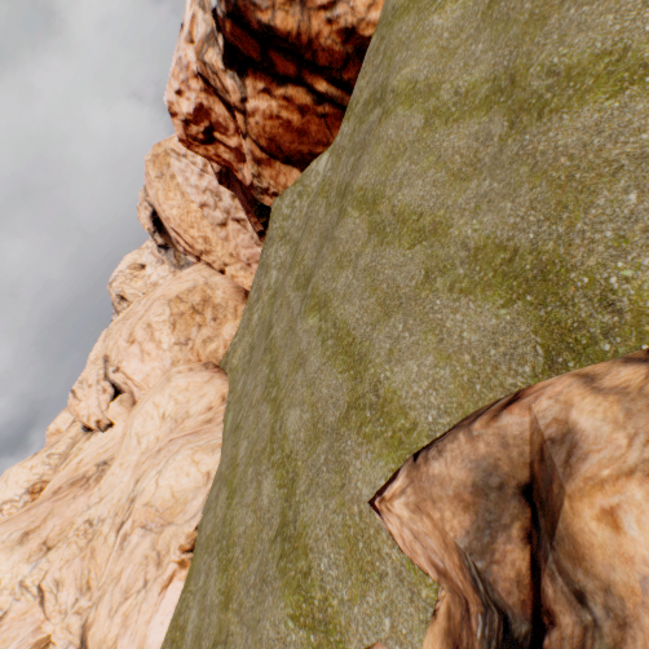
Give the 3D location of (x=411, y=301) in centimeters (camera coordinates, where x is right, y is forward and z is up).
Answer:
(170, 781, 45)

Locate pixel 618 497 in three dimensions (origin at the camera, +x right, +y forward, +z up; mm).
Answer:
(1988, 2693, -1157)

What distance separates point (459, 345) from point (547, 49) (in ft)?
17.9

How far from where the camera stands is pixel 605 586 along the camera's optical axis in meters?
2.76

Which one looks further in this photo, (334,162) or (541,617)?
(334,162)

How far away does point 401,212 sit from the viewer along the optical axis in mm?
9446

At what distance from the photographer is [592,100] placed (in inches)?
216

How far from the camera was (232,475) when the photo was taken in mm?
13845

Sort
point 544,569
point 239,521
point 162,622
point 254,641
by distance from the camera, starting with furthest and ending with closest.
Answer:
point 162,622 > point 239,521 > point 254,641 > point 544,569

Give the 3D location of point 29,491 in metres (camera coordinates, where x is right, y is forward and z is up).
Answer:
(-29.45, 44.93, -16.68)

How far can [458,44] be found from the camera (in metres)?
9.82

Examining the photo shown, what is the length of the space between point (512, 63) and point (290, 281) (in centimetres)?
1164

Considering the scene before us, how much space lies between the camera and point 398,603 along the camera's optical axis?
5.70 metres

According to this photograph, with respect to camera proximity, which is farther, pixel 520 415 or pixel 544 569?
pixel 520 415

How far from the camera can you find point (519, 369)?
5.46 meters

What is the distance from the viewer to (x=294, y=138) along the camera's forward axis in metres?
25.5

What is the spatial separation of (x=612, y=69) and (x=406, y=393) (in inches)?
224

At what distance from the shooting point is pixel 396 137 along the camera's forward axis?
1079 centimetres

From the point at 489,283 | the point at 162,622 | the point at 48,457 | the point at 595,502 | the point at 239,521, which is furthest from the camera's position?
the point at 48,457

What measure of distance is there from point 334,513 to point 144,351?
112ft

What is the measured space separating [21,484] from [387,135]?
170 ft

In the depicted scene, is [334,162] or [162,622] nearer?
[162,622]

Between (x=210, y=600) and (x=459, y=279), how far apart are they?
32.5ft
